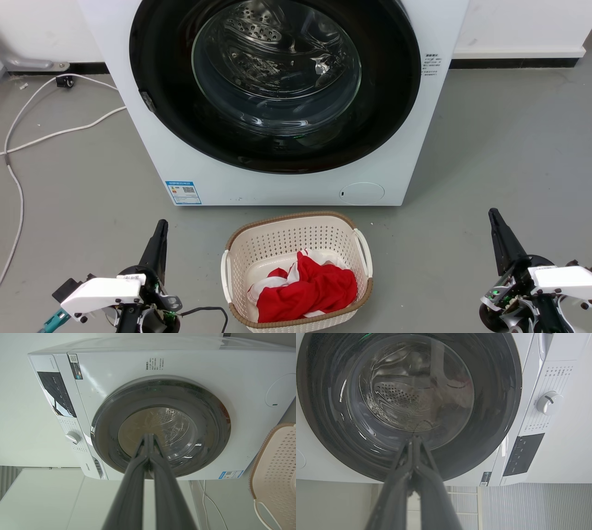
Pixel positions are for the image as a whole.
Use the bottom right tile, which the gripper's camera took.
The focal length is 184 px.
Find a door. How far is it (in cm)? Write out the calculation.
Location: (329, 396)
Edge pixels: (297, 391), (520, 391)
Span in the image = 520 − 297 = 223 px
True span ≈ 48.8 cm
Depth = focal length × true span ÷ span in the image = 184 × 48.8 ÷ 223 = 40.3 cm
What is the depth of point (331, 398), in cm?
42.9
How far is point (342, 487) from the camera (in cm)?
113.1
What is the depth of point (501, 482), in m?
0.596
